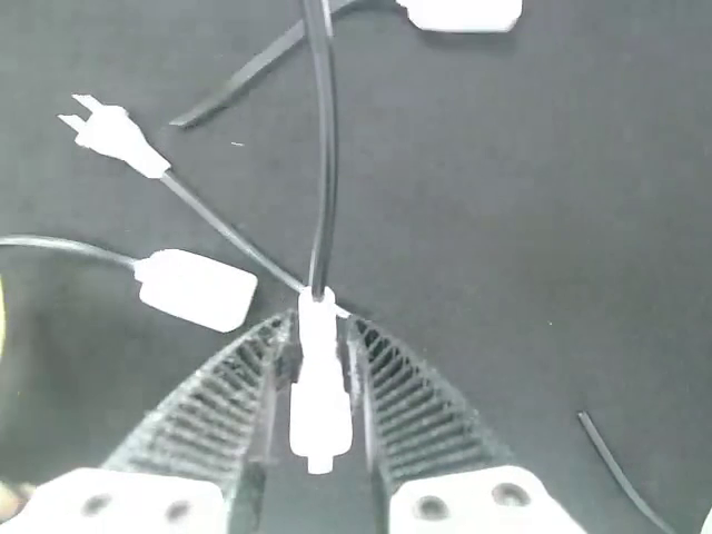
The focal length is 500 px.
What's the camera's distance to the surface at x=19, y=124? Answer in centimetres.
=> 26.9 cm
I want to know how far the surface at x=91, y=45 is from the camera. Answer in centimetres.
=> 26.5 cm
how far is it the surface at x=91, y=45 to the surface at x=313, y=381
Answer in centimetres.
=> 23.9 cm
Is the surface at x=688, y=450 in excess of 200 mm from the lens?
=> yes
